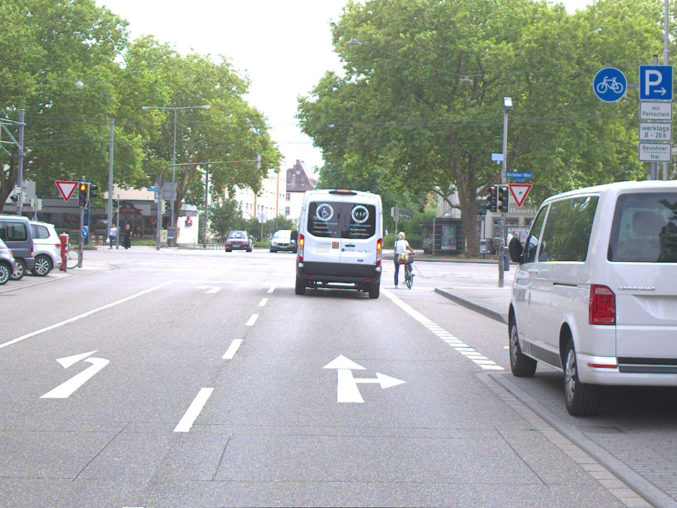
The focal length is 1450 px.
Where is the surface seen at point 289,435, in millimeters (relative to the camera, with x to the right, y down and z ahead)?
(-368, 1363, 10939)

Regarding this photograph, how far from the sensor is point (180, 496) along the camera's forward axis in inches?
333

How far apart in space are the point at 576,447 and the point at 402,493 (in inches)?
90.9

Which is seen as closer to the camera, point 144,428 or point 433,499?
point 433,499

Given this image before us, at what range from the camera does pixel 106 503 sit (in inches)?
319

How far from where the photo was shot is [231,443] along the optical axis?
10.6 meters

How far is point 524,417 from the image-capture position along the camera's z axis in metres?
12.2

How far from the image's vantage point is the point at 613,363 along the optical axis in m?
11.4

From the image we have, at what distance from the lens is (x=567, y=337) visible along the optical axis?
1287cm

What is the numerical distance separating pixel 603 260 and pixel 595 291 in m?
0.30

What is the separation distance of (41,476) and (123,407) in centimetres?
343

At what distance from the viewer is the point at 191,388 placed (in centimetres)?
1392

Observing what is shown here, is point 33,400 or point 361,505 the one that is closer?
point 361,505

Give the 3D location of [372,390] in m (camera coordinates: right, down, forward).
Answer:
(0.33, 1.31, 14.03)

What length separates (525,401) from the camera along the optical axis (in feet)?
44.0

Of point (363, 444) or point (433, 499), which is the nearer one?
point (433, 499)

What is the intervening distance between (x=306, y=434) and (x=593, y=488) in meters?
2.91

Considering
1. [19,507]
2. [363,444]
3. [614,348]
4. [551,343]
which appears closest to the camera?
[19,507]

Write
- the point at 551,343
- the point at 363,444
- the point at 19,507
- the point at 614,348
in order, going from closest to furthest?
the point at 19,507 < the point at 363,444 < the point at 614,348 < the point at 551,343

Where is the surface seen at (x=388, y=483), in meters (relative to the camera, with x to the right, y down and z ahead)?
(0.31, 1.40, 8.94)

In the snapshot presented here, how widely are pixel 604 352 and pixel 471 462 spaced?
2012 millimetres

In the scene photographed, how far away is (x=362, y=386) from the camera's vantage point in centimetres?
1440

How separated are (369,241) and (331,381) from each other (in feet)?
62.3
